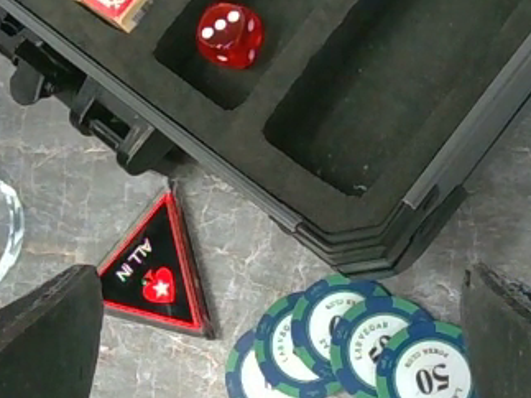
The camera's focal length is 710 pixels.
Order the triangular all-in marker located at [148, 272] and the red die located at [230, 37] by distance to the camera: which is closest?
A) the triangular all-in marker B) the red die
B
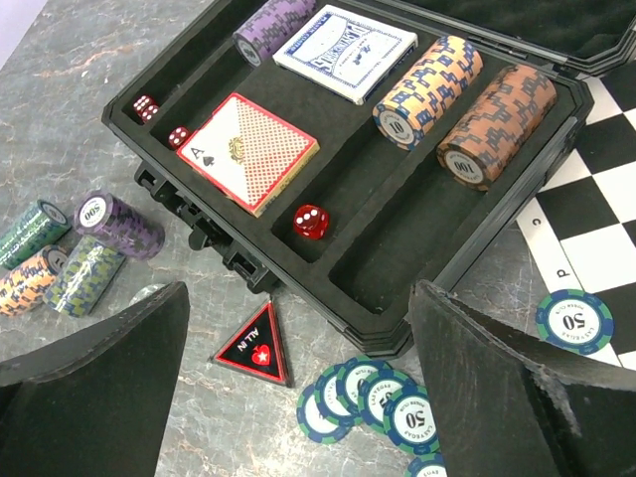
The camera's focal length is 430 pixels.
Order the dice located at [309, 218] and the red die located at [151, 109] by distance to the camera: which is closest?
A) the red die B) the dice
B
